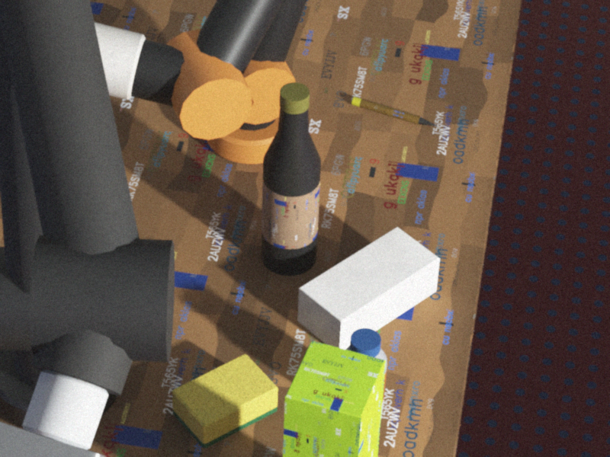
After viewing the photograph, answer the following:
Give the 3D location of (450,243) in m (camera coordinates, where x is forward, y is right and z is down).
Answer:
(2.169, 0.159, 0.016)

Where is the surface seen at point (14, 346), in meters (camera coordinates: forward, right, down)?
(1.894, -0.277, 0.113)

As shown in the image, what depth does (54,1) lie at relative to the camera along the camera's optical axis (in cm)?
162.4

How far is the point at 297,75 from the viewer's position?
237.3 centimetres

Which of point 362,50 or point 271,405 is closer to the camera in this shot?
point 271,405

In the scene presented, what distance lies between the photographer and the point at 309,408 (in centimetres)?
171.5

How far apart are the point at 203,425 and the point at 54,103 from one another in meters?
0.44

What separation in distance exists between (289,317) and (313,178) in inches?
5.98

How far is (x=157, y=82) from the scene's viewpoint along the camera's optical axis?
6.609 feet

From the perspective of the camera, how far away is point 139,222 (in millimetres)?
2177

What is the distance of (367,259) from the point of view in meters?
2.08

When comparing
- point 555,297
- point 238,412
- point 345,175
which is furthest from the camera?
point 555,297

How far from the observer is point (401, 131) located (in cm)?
230.4

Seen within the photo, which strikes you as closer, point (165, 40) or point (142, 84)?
point (142, 84)

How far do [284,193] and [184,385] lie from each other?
231 millimetres

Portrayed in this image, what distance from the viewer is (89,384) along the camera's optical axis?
1585 millimetres

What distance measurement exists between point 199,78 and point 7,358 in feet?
1.11

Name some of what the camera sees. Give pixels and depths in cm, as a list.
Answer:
- bottle (290, 189): 203.8 cm
- sponge (224, 401): 194.5 cm
